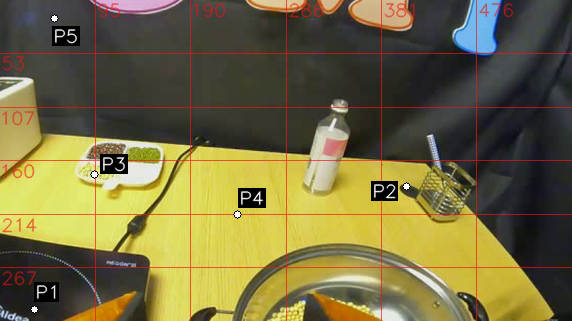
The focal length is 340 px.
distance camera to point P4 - 0.508 m
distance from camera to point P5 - 0.540 m
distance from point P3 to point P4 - 0.261 m
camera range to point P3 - 0.501 m
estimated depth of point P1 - 0.212 m
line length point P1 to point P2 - 0.682 m
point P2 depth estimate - 0.680 m
